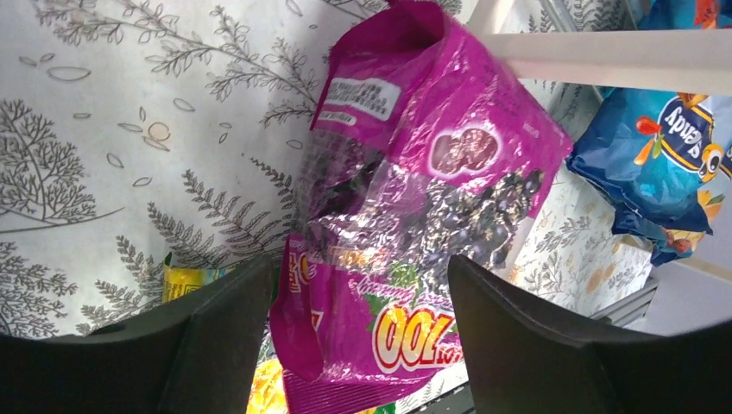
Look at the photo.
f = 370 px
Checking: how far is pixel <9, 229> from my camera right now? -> Roughly 12.9 cm.
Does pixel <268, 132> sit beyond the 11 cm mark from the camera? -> Yes.
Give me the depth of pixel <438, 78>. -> Roughly 13.0 cm.
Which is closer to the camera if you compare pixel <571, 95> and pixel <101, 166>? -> Pixel <101, 166>.
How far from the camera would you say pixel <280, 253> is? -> Roughly 19.7 cm.
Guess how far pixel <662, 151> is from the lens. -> Roughly 28.7 cm.
